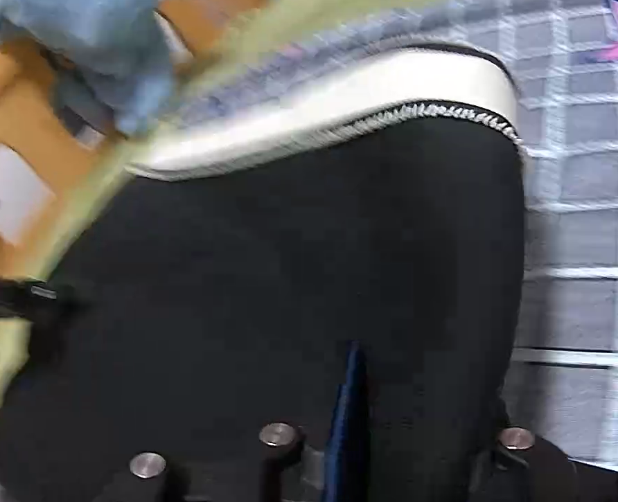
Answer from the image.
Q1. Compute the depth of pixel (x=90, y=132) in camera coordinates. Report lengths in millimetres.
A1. approx. 840 mm

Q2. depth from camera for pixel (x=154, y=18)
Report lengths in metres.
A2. approx. 0.767 m

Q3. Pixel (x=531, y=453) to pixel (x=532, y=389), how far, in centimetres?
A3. approx. 6.9 cm

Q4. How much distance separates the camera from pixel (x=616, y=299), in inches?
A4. approx. 5.0 in

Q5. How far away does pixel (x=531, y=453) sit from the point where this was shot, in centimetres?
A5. approx. 6.7 cm

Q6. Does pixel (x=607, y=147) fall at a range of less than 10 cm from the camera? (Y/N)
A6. N

